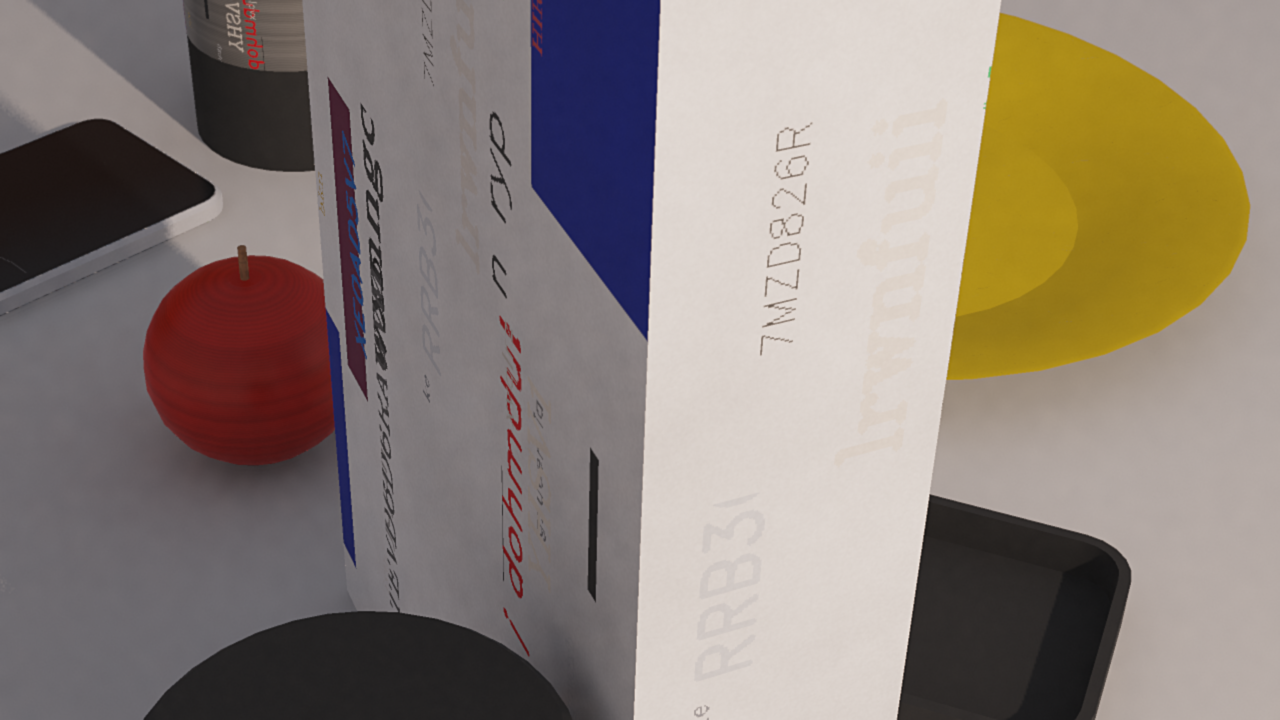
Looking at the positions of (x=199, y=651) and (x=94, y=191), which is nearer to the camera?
(x=199, y=651)

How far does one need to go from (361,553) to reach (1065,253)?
284 mm

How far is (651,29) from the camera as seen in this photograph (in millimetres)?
269

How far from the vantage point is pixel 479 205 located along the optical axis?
35.9 centimetres

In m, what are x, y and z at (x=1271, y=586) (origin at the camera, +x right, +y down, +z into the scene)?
(0.174, 0.062, 0.564)

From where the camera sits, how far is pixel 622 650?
13.37 inches

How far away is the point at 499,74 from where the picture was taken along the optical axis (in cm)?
33.2

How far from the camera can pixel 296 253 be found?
2.242 feet

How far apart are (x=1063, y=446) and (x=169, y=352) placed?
0.261 meters

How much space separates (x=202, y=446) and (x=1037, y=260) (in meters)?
0.285

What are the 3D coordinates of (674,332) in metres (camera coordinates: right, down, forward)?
(0.005, -0.004, 0.297)

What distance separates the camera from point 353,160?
1.434 ft

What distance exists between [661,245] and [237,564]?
0.994 ft

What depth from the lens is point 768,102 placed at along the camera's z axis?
0.281 m

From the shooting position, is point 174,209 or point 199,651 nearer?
point 199,651

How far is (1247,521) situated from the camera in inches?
23.06

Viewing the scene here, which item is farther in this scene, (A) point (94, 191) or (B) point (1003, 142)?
(B) point (1003, 142)

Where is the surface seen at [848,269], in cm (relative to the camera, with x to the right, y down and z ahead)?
(3.1, -1.3, 30.4)

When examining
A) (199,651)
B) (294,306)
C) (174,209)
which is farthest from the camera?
(174,209)

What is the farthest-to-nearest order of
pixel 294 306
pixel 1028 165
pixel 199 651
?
pixel 1028 165 > pixel 294 306 > pixel 199 651

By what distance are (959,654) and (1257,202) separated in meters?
0.270

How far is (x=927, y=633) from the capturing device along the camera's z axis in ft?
1.773

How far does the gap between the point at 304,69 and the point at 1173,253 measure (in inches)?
11.74
